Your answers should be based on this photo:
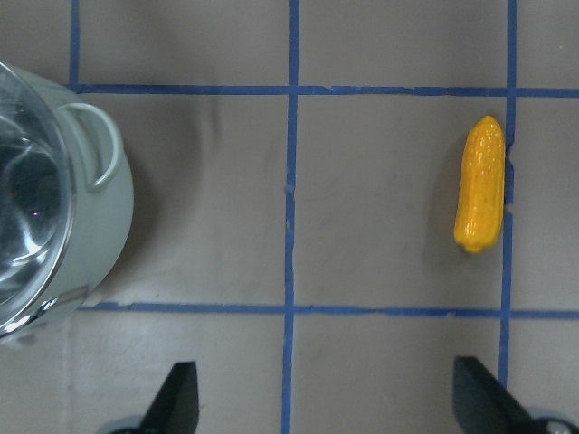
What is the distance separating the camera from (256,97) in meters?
0.46

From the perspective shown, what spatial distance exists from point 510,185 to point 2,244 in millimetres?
531

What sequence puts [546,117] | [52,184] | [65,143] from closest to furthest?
[65,143] < [52,184] < [546,117]

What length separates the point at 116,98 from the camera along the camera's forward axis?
45.8 cm

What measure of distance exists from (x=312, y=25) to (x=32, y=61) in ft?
1.02

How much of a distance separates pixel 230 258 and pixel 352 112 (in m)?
0.21

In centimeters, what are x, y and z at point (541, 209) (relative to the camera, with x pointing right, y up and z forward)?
(26.7, 0.5, 45.3)

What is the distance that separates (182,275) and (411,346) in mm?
264

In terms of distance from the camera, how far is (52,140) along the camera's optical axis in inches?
12.78

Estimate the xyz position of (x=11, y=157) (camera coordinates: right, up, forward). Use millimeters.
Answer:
(-284, 56, 416)

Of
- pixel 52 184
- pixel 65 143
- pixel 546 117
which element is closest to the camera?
pixel 65 143

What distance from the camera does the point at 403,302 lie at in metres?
0.46

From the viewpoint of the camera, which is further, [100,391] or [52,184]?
[100,391]

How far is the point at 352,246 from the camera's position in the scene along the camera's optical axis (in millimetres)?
457

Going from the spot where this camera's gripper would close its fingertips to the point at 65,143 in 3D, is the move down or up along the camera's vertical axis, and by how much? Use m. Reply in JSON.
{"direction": "up", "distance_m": 0.115}

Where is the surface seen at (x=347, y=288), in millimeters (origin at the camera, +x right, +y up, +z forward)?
(58, -82, 459)

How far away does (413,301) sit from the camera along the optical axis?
0.46 metres

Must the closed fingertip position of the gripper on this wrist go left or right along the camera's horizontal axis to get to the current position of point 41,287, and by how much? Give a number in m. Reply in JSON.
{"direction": "left", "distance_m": 0.206}

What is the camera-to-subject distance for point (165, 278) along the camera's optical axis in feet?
1.51

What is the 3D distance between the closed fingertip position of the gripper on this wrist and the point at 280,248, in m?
0.30

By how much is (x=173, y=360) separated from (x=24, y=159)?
0.26 meters

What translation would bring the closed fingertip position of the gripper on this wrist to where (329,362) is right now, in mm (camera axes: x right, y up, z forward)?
(27, -103, 301)

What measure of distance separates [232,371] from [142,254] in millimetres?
163

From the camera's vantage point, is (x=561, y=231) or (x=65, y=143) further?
(x=561, y=231)

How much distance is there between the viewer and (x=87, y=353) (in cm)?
46.5

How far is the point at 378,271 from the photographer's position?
457 mm

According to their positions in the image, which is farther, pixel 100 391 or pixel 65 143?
pixel 100 391
